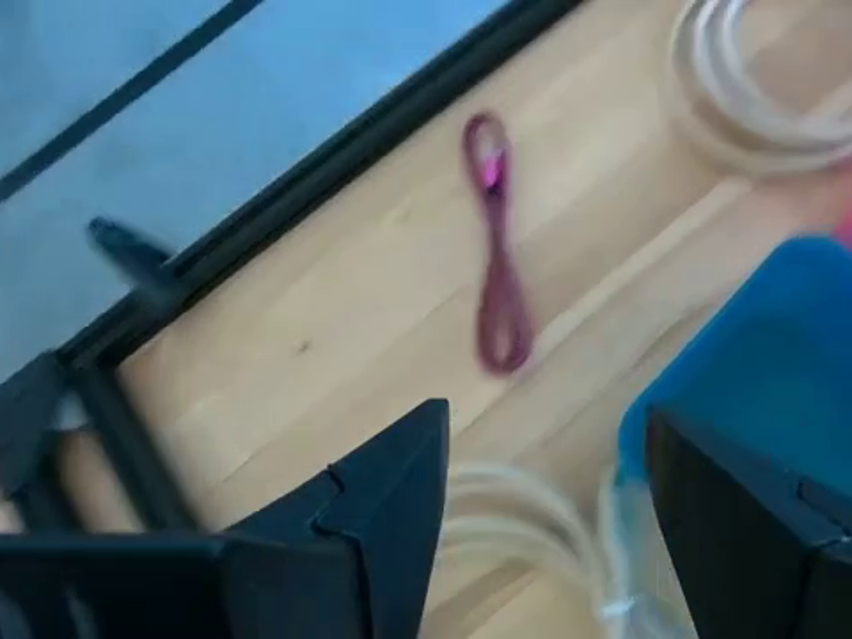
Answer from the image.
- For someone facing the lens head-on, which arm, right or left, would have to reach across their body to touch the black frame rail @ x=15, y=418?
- Left.
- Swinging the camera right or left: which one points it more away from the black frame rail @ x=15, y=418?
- Right.
